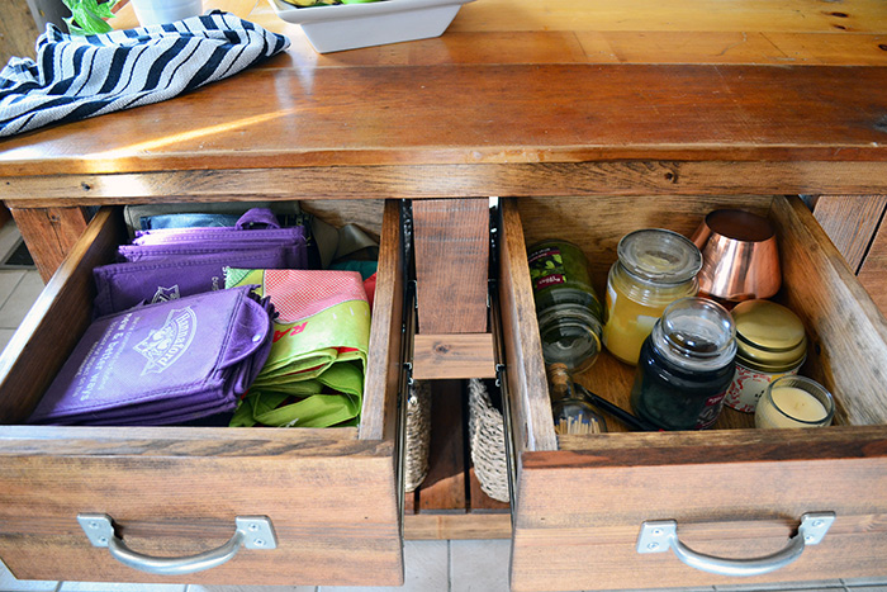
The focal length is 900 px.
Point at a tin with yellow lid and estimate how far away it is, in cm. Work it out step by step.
Location: (764, 350)
Endpoints: (743, 410), (779, 304)
Size in the image = sqrt((779 - 743)^2 + (410 - 304)^2) = 112 px
Actual size: about 11.2 cm
Depth = focal length * actual size / size in the image = 900 * 11.2 / 112 = 90.0 cm
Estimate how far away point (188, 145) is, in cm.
86.2
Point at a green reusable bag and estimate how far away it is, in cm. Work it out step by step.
Location: (308, 349)
Endpoints: (300, 426), (317, 270)
Size in the image = sqrt((317 - 300)^2 + (426 - 270)^2) = 157 px
Actual size: about 15.3 cm
Depth = focal length * actual size / size in the image = 900 * 15.3 / 157 = 87.7 cm
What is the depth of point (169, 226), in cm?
98.9
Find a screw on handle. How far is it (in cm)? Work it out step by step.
Location: (179, 564)
Endpoints: (93, 544), (275, 544)
Size in the image = 275 - 93 = 182 px
Actual size: about 15.2 cm
Depth = focal length * actual size / size in the image = 900 * 15.2 / 182 = 75.2 cm
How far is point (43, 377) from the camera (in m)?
0.83
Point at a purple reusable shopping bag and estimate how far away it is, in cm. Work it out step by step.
Location: (164, 363)
Endpoints: (32, 413), (270, 325)
Size in the image = sqrt((270 - 32)^2 + (413 - 325)^2) = 254 px
Actual size: about 23.3 cm
Depth = focal length * actual size / size in the image = 900 * 23.3 / 254 = 82.6 cm
